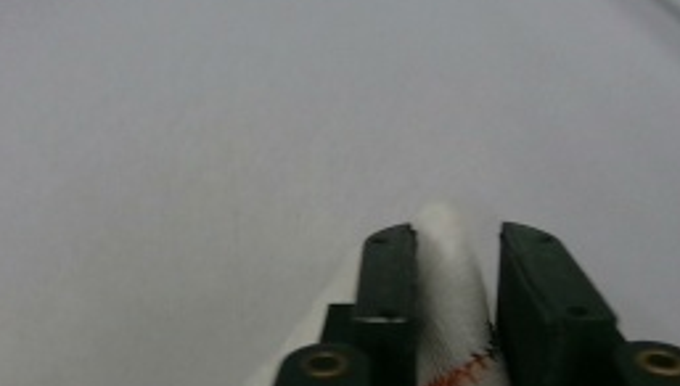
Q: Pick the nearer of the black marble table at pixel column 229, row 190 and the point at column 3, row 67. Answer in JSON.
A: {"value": null}
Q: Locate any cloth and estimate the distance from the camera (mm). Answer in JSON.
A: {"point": [453, 315], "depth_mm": 92}
